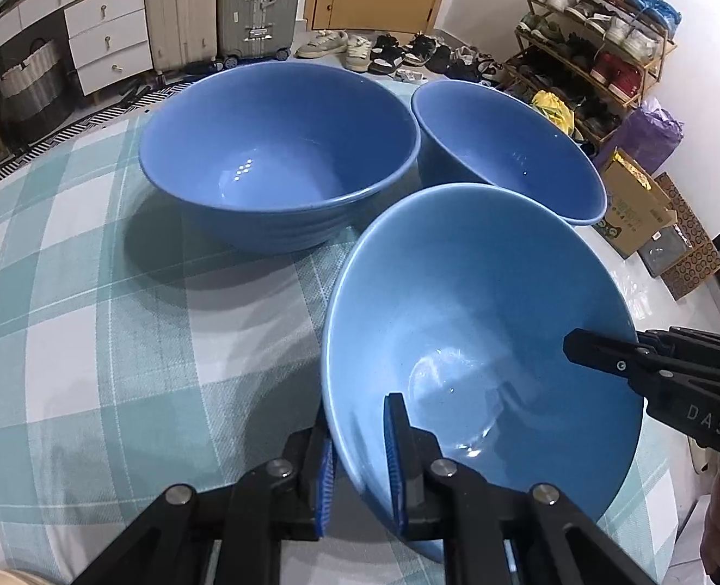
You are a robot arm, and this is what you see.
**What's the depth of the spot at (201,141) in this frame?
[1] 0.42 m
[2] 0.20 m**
[2] 0.20 m

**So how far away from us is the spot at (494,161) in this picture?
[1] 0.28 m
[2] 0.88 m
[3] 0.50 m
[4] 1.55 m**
[1] 0.28 m

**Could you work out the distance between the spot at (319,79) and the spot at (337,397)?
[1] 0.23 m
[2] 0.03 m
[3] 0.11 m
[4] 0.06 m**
[1] 0.23 m

